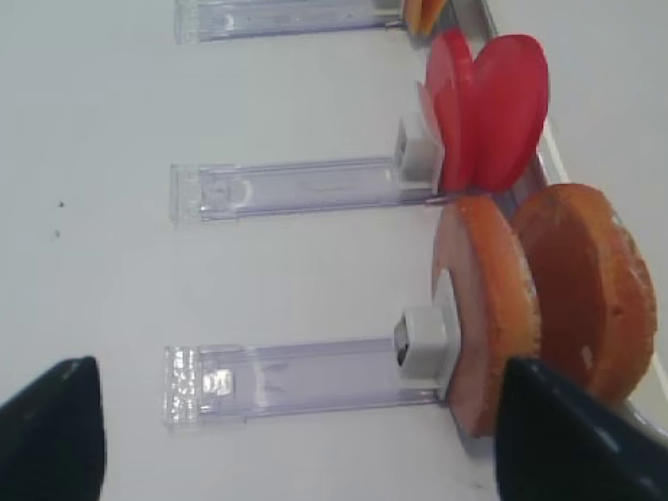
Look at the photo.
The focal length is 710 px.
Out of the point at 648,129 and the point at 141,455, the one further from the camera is the point at 648,129.
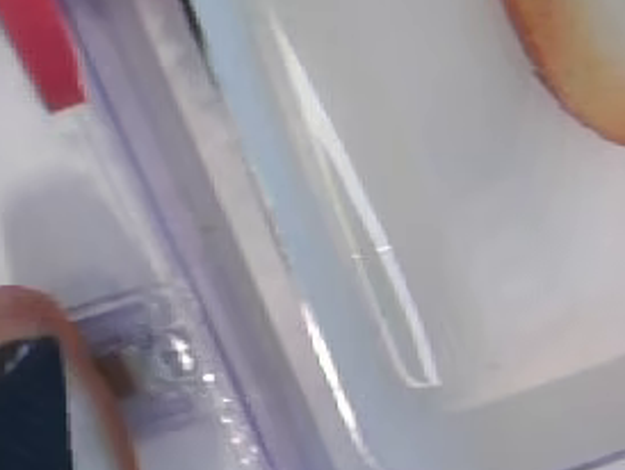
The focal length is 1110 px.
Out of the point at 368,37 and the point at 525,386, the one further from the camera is the point at 525,386.
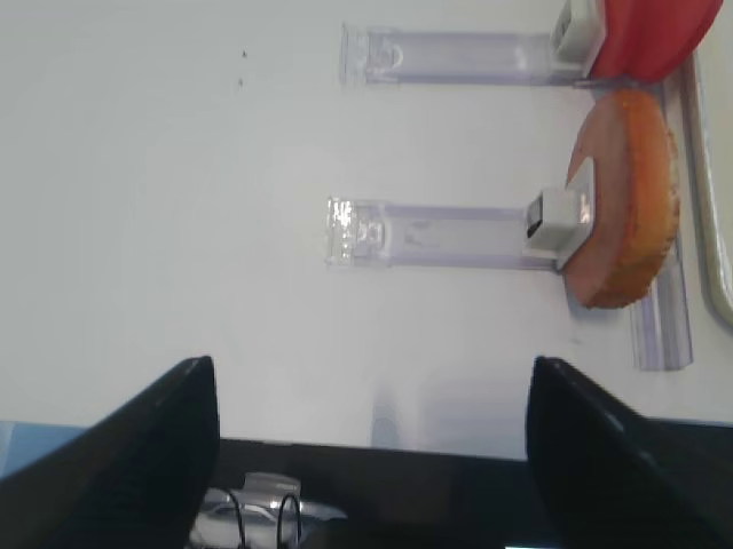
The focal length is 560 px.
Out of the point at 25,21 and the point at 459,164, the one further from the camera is the point at 25,21.
